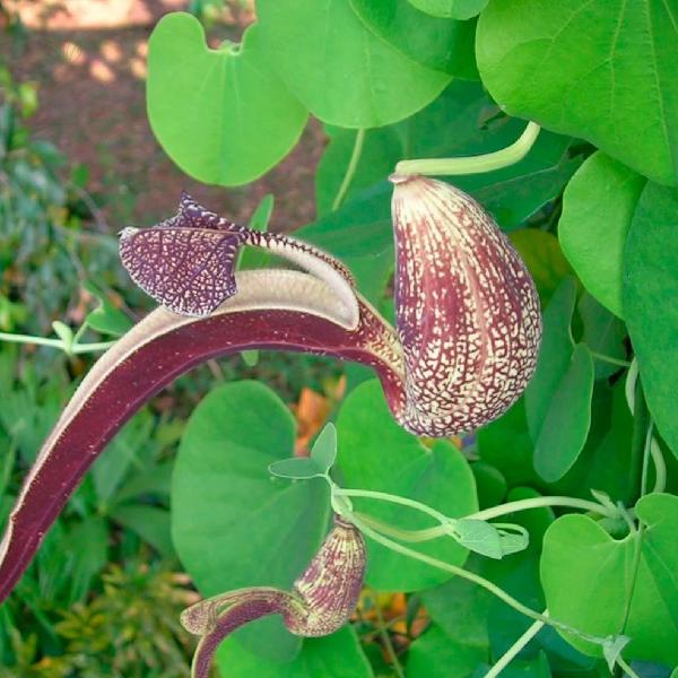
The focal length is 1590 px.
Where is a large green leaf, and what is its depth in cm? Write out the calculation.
Position in the image: (244, 504)
Opposite edges: (228, 384), (267, 655)
Apparent size = √((267 - 228)² + (655 - 384)²) = 274 px
Physical size ≈ 7.3 cm
Distance from the camera = focal length · physical size / apparent size = 1590 · 7.3 / 274 = 42.4 cm
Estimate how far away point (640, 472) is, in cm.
36.5
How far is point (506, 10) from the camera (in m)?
0.307
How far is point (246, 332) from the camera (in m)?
0.327
